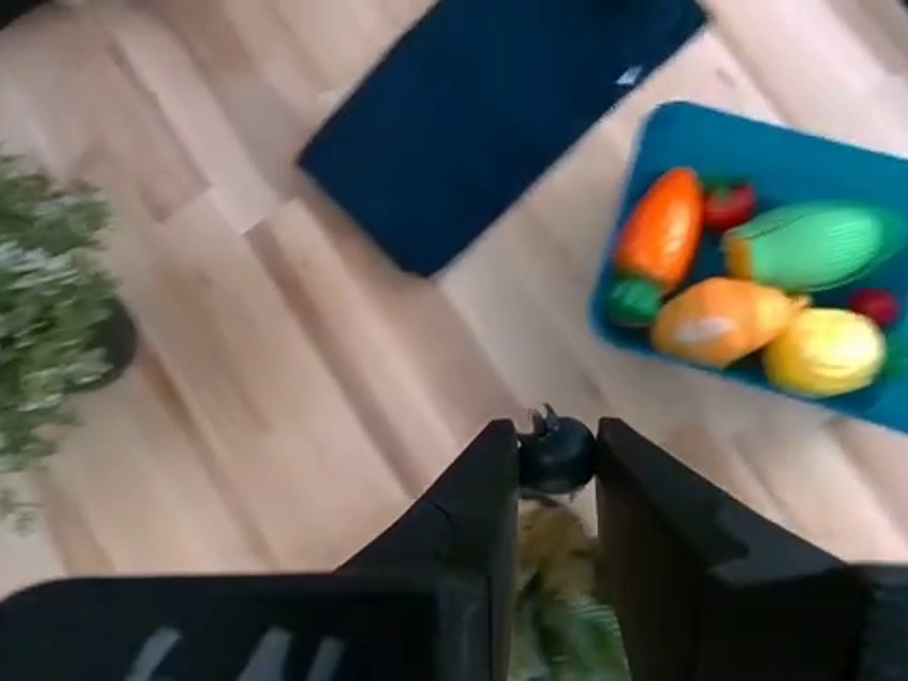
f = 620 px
Suppose a straight sweep across the picture passes the yellow lemon at [825, 354] and then the orange carrot at [663, 224]. Does it end on the right or left side?
left
From the viewpoint of someone standing in front of the camera but facing toward the lens, on which side, right or left, does the yellow lemon at [825, 354] sit relative to the orange carrot at [663, 224]?
left
When handing tools across in bottom-to-top image order, which of the orange carrot at [663, 224] or the yellow lemon at [825, 354] passes over first?
the yellow lemon
